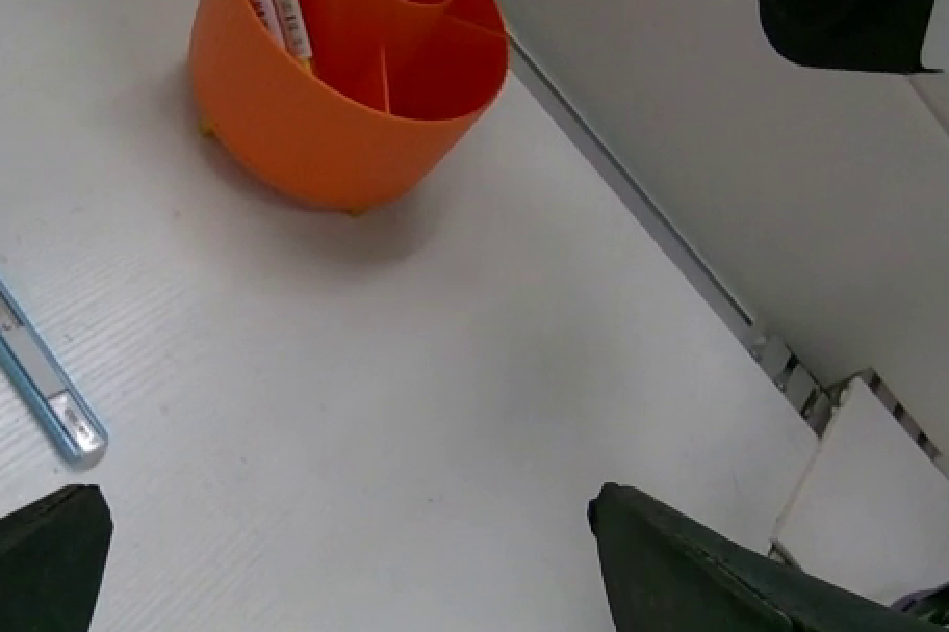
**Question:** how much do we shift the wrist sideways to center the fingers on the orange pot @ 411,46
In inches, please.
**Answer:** Something like 0.8 in to the right.

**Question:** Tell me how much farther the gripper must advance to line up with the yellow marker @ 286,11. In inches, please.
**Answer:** 11.2 in in the pointing direction.

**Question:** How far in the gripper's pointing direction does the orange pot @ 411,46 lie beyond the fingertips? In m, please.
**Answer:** 0.285 m in the pointing direction.

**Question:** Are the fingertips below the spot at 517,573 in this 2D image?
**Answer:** No.

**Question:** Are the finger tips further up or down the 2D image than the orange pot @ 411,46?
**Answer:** In the 2D image, the finger tips appear further down.

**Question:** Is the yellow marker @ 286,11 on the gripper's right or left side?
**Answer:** left

